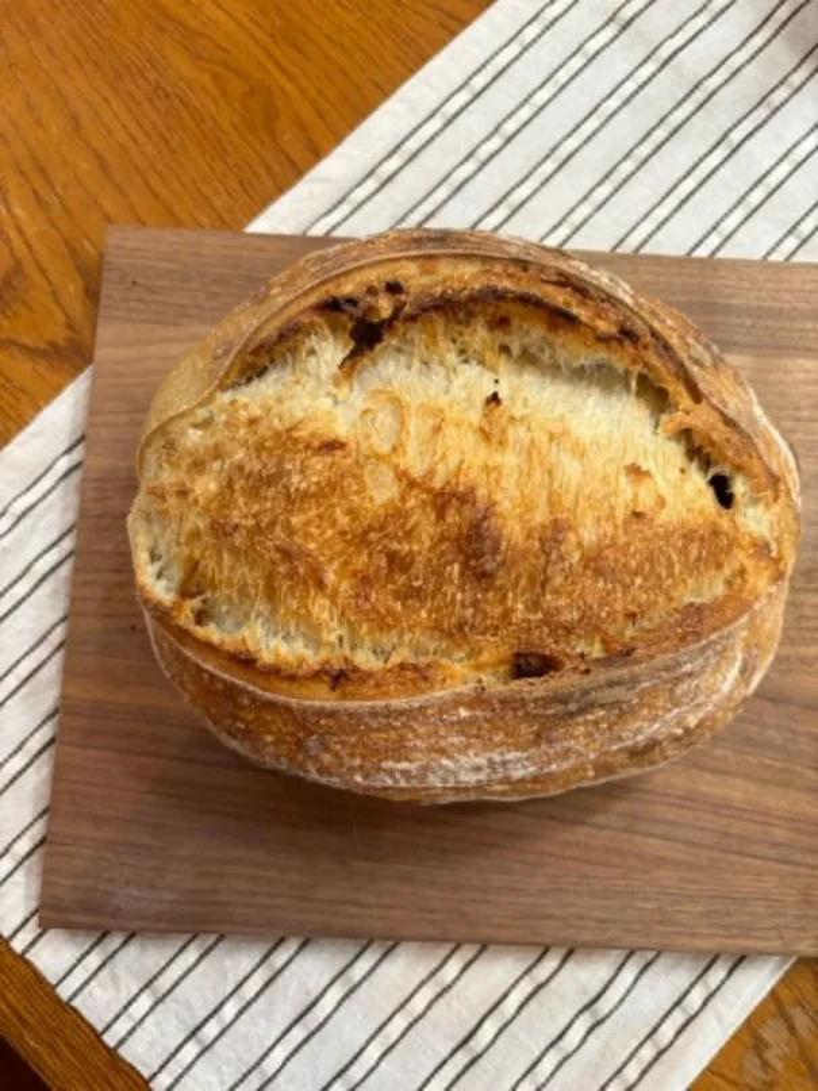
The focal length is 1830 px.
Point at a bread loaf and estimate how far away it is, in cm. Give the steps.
Location: (459, 523)
Edges: (134, 502), (794, 550)
Size in the image = √((794 - 134)² + (550 - 502)²) = 662 px
Actual size ≈ 23.5 cm
Depth = focal length × actual size / size in the image = 1830 × 23.5 / 662 = 65.0 cm
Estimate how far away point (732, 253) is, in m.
0.789
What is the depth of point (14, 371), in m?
0.772
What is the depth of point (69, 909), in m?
0.713
